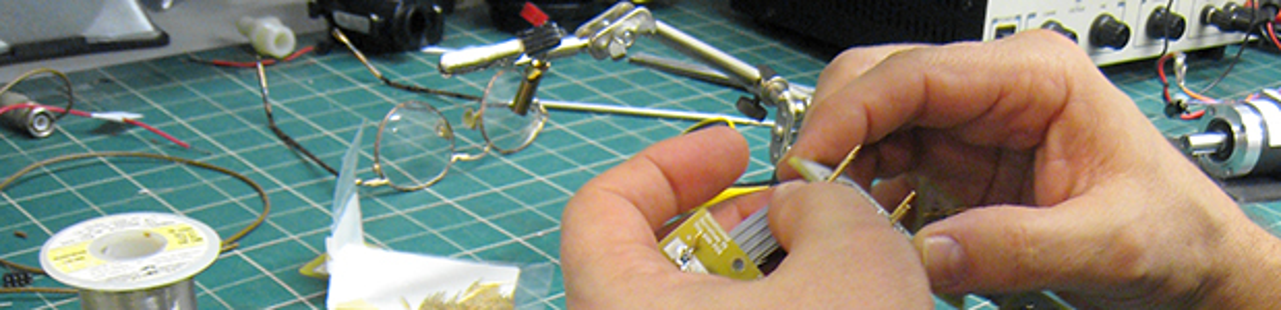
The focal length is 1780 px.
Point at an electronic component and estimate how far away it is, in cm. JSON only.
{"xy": [743, 238], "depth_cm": 48.7}
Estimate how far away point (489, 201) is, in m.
0.702
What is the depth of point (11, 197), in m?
0.693
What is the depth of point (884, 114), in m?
0.529
